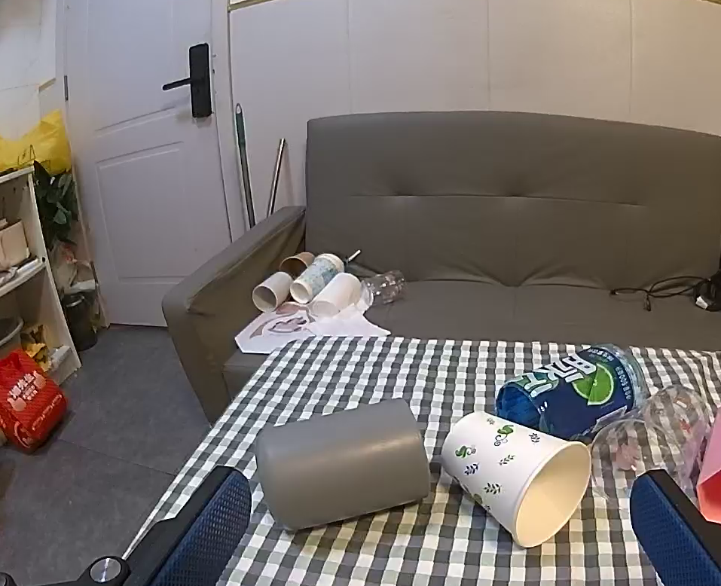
Question: What's the depth to the grey cup at (344, 474)? In centimetres, please. A rough figure will do. Answer in JSON.
Answer: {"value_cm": 26}

Question: What's the depth to the blue-labelled bottle at (570, 390)? In centimetres, please. A rough figure will do. Answer in JSON.
Answer: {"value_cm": 29}

Question: What's the depth to the grey sofa at (517, 232)? In centimetres, please. A rough figure will do. Answer in JSON.
Answer: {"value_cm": 114}

